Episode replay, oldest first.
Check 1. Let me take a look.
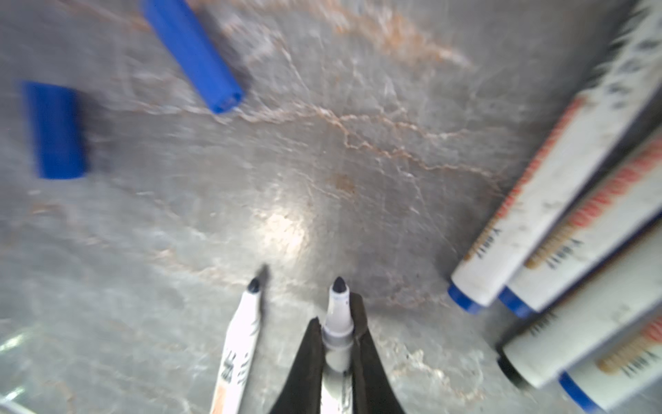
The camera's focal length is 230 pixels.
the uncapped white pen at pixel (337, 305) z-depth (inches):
3
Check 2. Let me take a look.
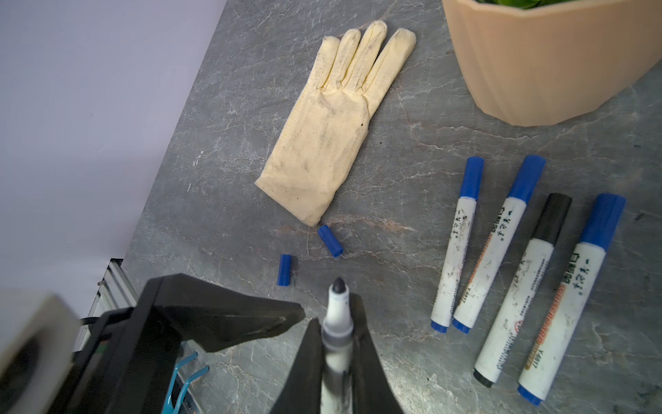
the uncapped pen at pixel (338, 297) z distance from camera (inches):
3
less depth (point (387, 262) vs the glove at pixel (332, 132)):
point (387, 262)
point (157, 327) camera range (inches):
5
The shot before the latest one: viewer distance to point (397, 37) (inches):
3
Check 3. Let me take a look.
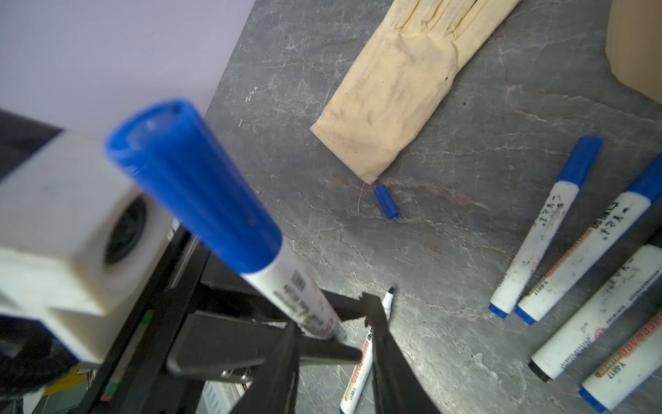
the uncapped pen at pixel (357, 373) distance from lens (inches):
9
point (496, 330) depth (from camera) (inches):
7
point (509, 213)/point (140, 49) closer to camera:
point (509, 213)
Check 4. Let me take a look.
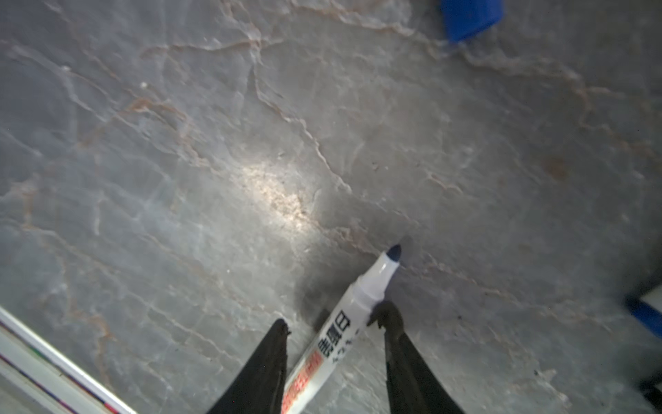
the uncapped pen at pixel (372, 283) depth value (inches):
4
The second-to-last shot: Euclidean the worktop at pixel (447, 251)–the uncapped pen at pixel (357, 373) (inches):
5
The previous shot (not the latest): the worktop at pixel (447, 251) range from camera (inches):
8
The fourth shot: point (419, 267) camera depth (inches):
4
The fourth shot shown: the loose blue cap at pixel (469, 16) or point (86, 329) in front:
loose blue cap at pixel (469, 16)
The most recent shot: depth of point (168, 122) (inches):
4
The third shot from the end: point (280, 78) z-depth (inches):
15
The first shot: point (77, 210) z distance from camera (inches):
4
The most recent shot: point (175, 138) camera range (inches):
4
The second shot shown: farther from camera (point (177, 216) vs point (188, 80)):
point (188, 80)
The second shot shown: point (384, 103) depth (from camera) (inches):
11
